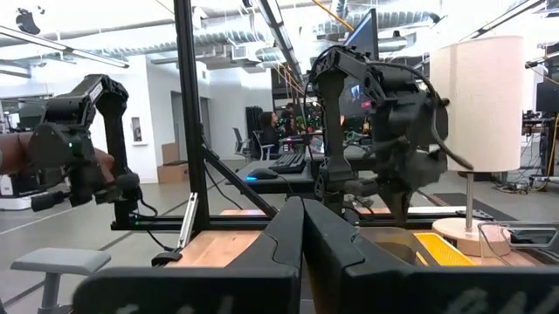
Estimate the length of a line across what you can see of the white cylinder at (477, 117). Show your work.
Real size ≈ 23.8 cm
Endpoints: (477, 39), (477, 171)
Apparent size = 171 - 39 = 132 px
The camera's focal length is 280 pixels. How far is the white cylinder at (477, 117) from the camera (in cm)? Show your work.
Depth = focal length × real size / apparent size = 280 × 23.8 / 132 = 50.5 cm
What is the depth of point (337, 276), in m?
0.06
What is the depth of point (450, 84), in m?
0.54
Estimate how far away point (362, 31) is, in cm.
108.9
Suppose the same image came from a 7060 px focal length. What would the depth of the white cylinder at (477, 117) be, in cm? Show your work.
Depth = focal length × real size / apparent size = 7060 × 23.8 / 132 = 1272.9 cm
